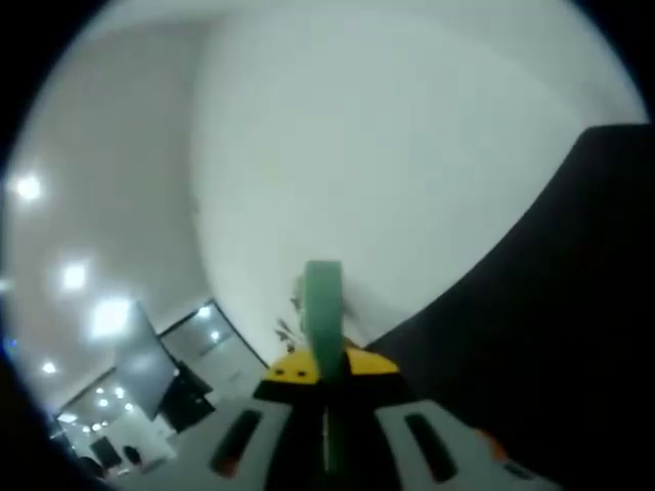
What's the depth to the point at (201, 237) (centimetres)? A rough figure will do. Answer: 168 centimetres
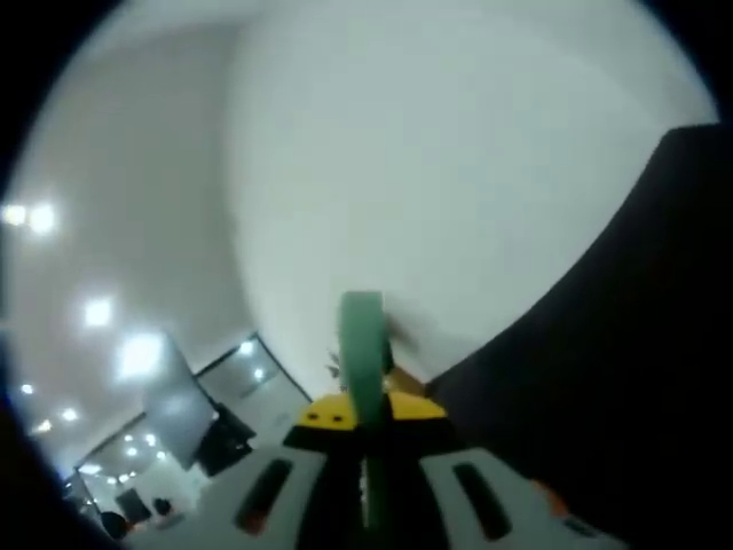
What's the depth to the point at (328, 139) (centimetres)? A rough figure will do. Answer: 57 centimetres
